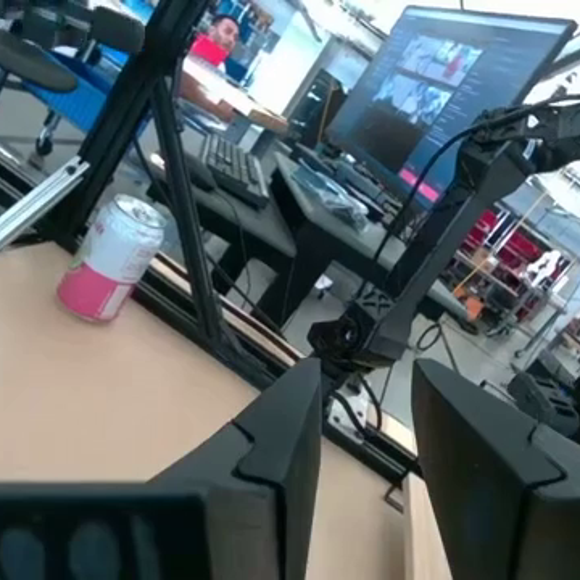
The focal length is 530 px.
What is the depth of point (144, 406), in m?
0.477
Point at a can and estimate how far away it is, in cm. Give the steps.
Location: (121, 244)
Edge pixels: (78, 315), (145, 203)
Size in pixels = sqrt((145 - 78)**2 + (315 - 203)**2) = 131 px
Physical size ~ 12.9 cm
Depth = focal length * physical size / size in pixels = 530 * 12.9 / 131 = 52.2 cm
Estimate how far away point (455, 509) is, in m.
0.081
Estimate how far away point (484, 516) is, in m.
0.071
